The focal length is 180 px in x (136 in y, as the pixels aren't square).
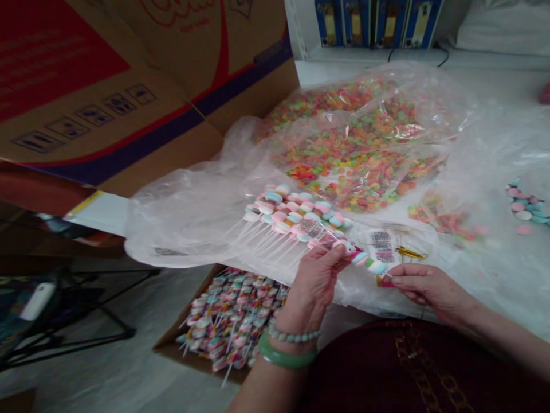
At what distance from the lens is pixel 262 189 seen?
0.494 m

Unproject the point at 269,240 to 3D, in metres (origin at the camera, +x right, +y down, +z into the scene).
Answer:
(-0.009, 0.094, 0.410)

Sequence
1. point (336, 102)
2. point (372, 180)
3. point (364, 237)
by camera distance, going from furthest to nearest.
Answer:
point (336, 102)
point (372, 180)
point (364, 237)

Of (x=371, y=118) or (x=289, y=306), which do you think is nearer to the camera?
(x=289, y=306)

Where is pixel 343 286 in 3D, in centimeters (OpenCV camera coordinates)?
(11.6, 19.2, 31.2)

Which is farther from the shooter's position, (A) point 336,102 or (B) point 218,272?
(B) point 218,272

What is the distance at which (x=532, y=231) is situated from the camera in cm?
19.8

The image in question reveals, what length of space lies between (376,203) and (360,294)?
0.229 metres

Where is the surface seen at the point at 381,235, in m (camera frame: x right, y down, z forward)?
(0.206, 0.078, 0.327)

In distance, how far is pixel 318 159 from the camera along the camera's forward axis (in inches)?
18.88

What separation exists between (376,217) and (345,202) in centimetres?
8.1

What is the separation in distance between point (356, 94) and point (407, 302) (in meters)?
0.599

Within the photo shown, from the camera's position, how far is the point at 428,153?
330mm

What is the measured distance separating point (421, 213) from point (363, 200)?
12.7 cm

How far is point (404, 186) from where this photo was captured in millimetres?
357

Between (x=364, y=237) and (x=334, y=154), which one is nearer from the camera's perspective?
(x=364, y=237)

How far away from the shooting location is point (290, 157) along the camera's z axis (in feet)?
1.620

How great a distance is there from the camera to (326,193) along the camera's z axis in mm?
423

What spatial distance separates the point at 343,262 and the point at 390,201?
206 millimetres

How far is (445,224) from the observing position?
264 millimetres

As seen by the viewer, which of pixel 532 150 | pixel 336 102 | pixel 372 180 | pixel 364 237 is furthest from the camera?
pixel 336 102

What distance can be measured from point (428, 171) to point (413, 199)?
94mm

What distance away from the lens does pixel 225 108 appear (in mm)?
539
